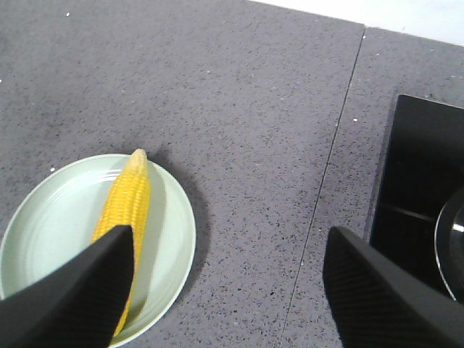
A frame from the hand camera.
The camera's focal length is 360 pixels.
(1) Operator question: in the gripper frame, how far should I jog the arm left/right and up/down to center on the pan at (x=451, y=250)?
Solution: right: 0.213 metres, down: 0.136 metres
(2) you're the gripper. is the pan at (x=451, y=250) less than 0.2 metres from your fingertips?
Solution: no
